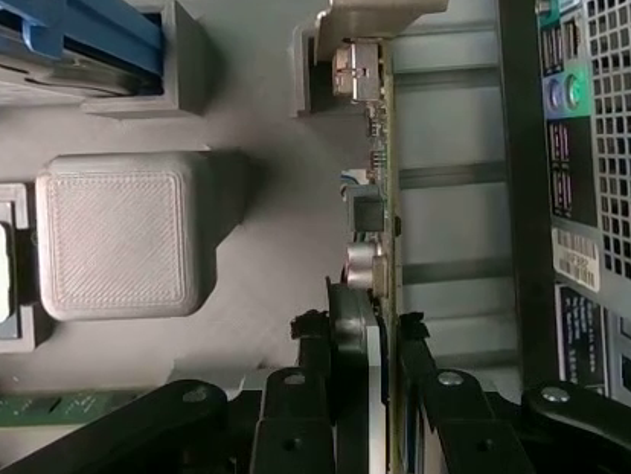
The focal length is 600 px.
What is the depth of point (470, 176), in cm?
24.9
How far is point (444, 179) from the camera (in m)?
0.249
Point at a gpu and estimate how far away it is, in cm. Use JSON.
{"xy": [378, 240], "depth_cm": 15.5}
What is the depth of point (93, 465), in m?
0.081
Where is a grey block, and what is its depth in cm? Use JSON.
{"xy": [124, 229], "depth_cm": 10.2}
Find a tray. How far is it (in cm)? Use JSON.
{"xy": [246, 285], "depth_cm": 24.5}
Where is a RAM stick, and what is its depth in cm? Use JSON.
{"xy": [11, 409], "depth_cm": 22.6}
